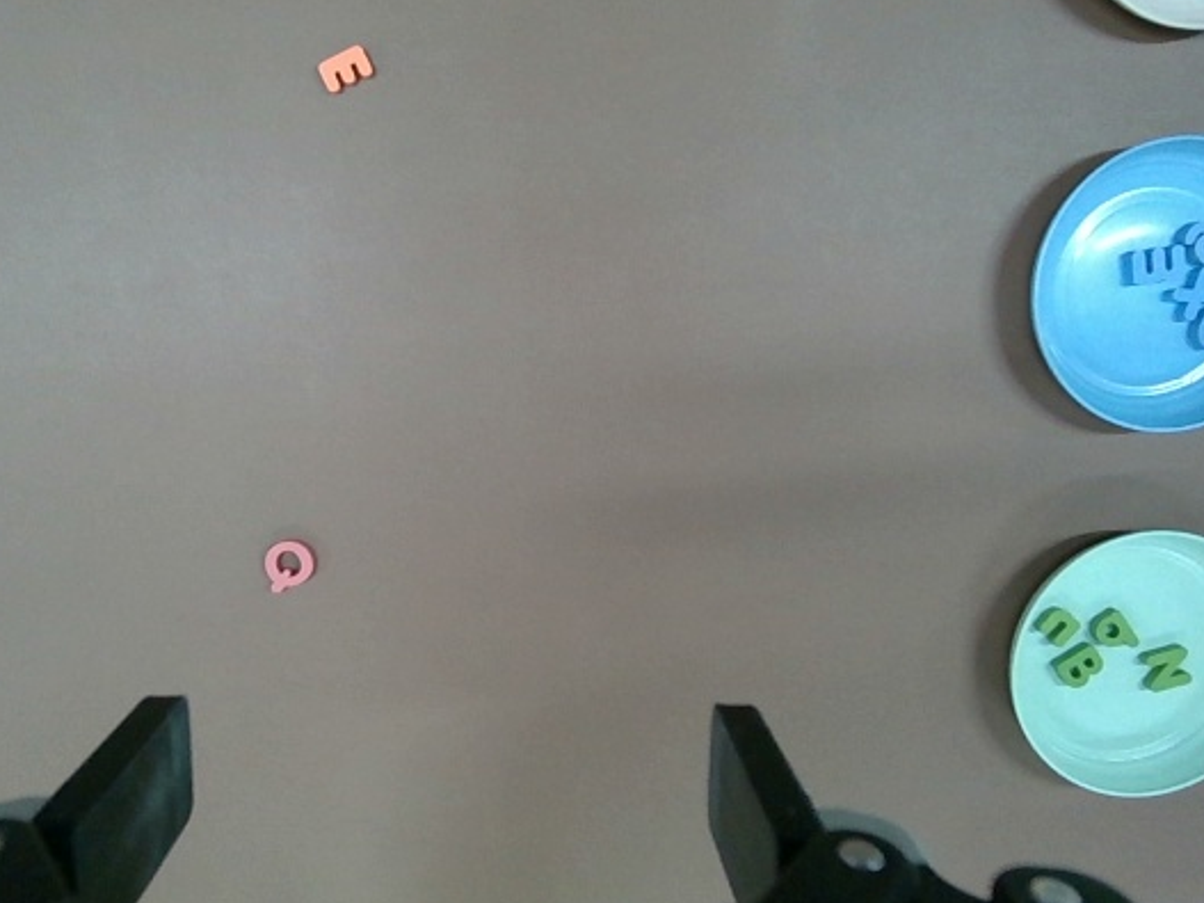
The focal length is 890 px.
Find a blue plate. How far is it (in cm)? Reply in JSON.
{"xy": [1132, 275], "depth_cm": 60.6}
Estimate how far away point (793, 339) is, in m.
0.61
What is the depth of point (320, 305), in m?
0.60
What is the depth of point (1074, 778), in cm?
63.2
